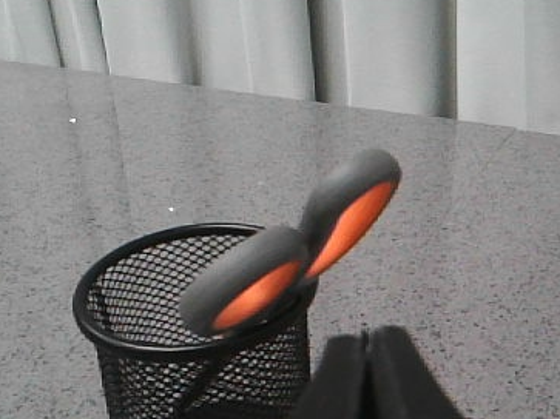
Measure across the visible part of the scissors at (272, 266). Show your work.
Real size ≈ 7.3 cm
Edges: (191, 329), (400, 170)
Size in the image = √((400 - 191)² + (329 - 170)²) = 263 px
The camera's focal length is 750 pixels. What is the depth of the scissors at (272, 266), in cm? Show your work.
Distance from the camera = focal length · real size / size in the image = 750 · 7.3 / 263 = 20.8 cm
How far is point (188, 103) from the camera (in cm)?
77.5
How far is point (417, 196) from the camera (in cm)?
56.9
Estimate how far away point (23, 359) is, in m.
0.398
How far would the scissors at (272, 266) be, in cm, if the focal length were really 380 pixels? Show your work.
Distance from the camera = focal length · real size / size in the image = 380 · 7.3 / 263 = 10.5 cm
